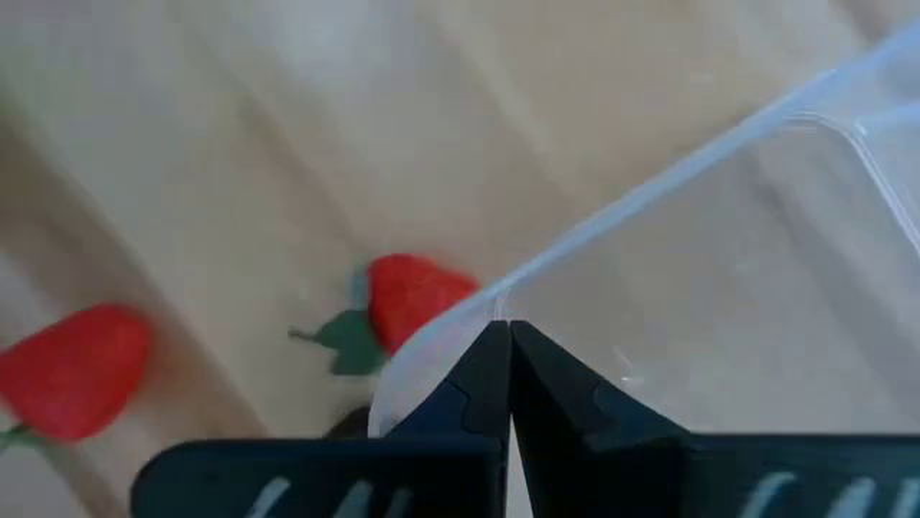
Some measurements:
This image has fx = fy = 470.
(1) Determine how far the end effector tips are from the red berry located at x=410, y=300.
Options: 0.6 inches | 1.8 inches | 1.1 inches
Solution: 1.8 inches
